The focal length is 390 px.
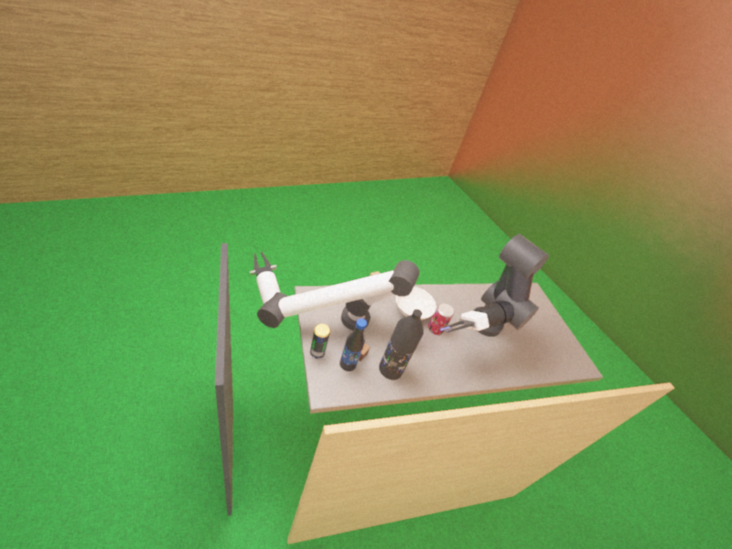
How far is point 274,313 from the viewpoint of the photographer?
125.1 centimetres

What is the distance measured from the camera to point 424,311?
1587 millimetres

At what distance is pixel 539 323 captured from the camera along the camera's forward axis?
1700 mm

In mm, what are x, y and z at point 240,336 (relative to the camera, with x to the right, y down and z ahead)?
(-784, 385, 2431)

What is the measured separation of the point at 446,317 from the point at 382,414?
3.505ft

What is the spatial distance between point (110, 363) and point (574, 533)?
103.39 inches

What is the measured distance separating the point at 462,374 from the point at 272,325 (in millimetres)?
701

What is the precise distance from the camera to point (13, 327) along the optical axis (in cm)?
215.9

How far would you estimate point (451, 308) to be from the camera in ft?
4.824

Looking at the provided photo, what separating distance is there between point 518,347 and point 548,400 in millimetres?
423

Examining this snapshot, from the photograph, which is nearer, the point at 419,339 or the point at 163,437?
the point at 419,339

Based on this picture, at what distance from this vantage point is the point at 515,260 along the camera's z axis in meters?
1.263

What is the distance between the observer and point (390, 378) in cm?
132.9

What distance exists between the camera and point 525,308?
1.285m

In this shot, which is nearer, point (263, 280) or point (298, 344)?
point (263, 280)

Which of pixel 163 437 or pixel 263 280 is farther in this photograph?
pixel 163 437

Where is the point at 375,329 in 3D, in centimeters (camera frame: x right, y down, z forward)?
(3.6, 21.0, 147.7)
